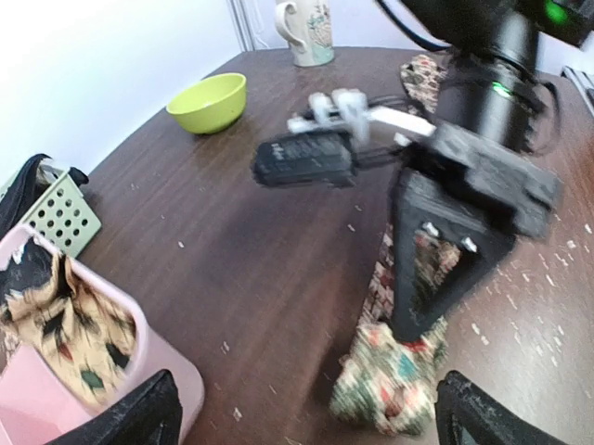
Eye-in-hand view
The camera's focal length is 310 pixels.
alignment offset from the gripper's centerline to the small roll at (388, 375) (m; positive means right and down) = (0.04, 0.03)
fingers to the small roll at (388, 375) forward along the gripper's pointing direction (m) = 0.03
